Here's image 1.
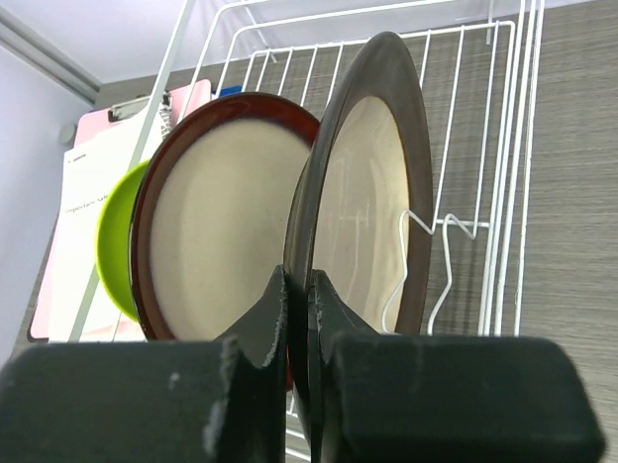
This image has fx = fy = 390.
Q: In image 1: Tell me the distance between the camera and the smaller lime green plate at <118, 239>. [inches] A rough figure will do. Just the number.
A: 11
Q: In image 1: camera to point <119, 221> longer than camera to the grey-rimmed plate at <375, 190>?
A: Yes.
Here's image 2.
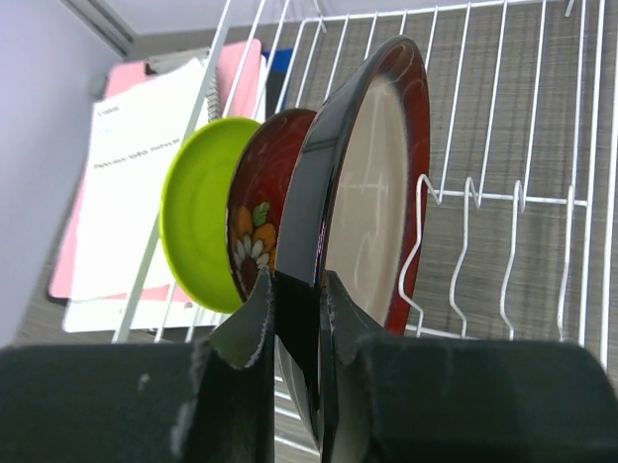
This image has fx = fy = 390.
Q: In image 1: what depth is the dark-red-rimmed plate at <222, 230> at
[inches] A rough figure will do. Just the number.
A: 9
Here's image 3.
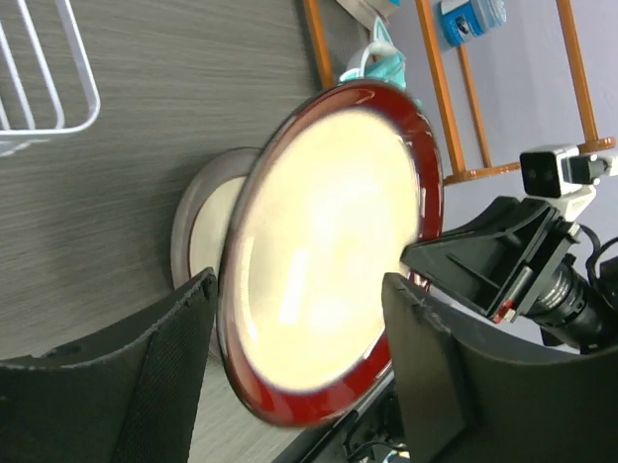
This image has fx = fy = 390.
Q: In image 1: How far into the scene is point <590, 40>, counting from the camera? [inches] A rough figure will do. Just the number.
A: 13
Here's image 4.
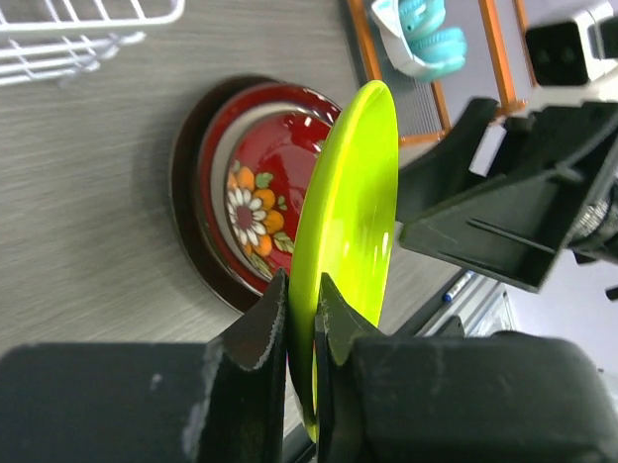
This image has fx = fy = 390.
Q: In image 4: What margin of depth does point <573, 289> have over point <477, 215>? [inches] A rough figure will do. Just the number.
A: 18
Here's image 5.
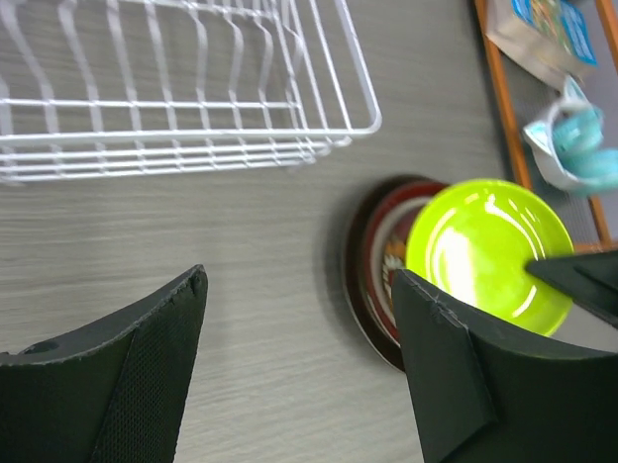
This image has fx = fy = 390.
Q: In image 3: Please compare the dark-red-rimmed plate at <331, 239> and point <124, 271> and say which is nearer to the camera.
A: dark-red-rimmed plate at <331, 239>
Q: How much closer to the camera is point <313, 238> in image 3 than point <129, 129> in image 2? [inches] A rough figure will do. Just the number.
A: 9
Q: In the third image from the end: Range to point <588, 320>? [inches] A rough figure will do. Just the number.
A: 12
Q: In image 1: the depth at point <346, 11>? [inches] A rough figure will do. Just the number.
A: 15
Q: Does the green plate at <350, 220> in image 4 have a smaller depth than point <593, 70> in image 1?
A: Yes.
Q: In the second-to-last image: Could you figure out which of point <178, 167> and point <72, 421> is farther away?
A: point <178, 167>
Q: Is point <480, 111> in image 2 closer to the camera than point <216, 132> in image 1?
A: No.
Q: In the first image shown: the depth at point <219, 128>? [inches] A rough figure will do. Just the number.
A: 9
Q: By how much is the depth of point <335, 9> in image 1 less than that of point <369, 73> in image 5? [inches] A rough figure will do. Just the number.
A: 4
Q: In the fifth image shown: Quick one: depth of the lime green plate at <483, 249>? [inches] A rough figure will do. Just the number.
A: 14
